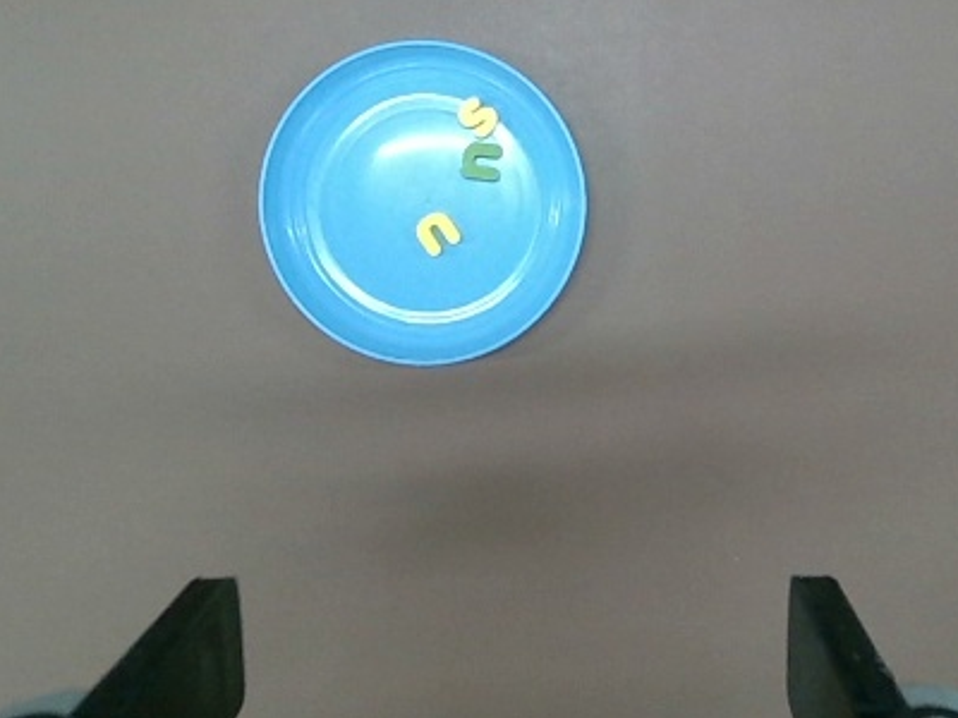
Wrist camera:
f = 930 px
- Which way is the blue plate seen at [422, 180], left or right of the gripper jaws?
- Left
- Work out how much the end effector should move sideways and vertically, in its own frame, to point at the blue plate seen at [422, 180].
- 8.7 cm left, 6.5 cm up
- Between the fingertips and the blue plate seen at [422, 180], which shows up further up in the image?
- The blue plate seen at [422, 180]
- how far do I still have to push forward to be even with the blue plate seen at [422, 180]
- ~42.3 cm
